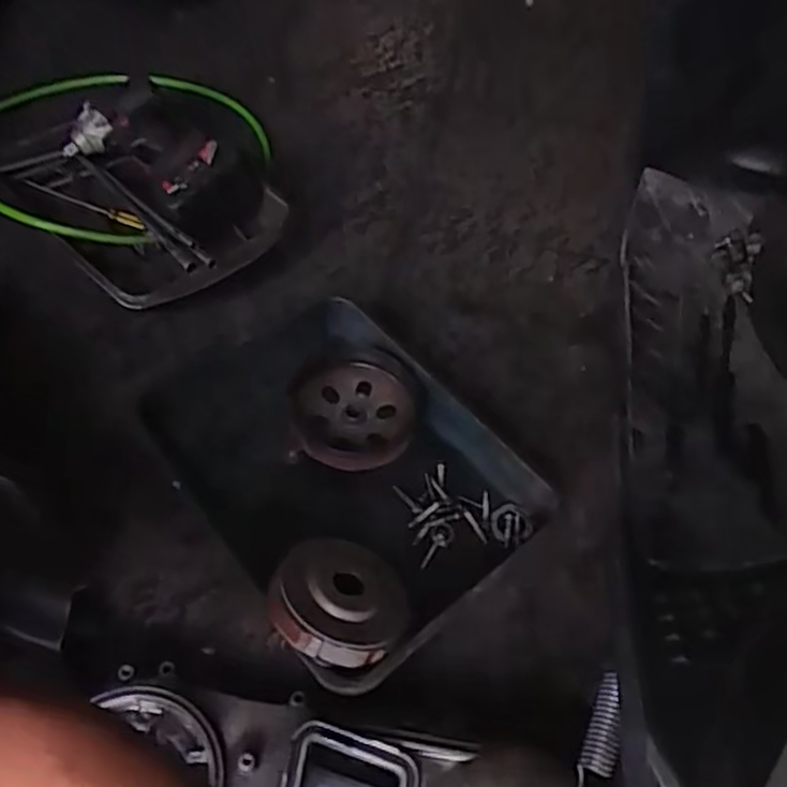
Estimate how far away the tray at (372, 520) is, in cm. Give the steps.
Opposite edges: (184, 366), (438, 630)
Actual span ≈ 34.6 cm
Span in the image = √((438 - 184)² + (630 - 366)²) = 366 px
Focal length ≈ 760 px
Depth = focal length · actual span / span in the image = 760 · 34.6 / 366 = 71.8 cm
